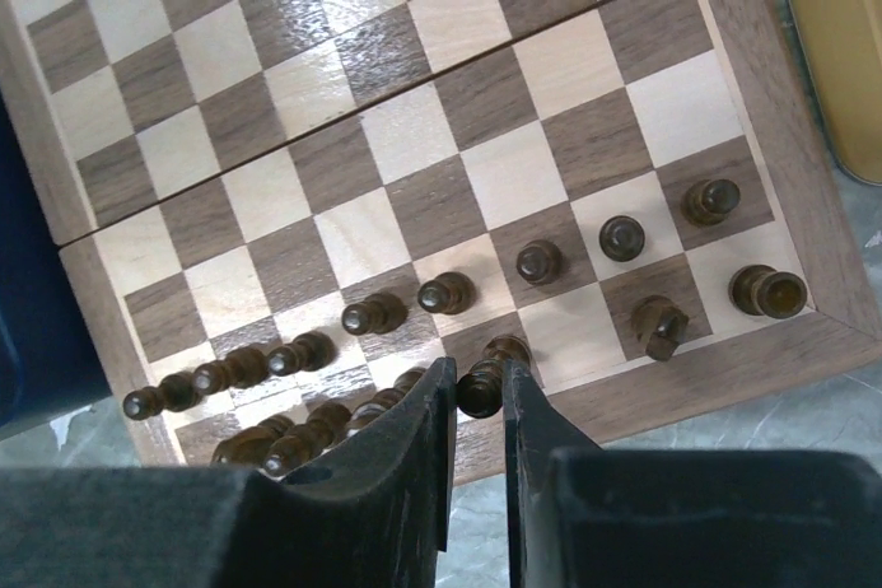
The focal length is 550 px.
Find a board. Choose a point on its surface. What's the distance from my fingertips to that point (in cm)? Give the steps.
Where the fingertips would meet: pixel (483, 372), depth ≈ 14.9 cm
Board: pixel (564, 134), depth ≈ 19.1 cm
Ahead = object depth − fingertip depth = 19.1 − 14.9 = 4.2 cm
Right of the fingertips ≈ 2.6 cm
Down from the fingertips ≈ -7.7 cm
Distance = √(ahead² + right² + down²) = √(4.2² + 2.6² + (-7.7)²) = 9.1 cm
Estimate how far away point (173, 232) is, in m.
0.220
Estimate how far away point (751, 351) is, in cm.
18.7
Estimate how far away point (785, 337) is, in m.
0.185
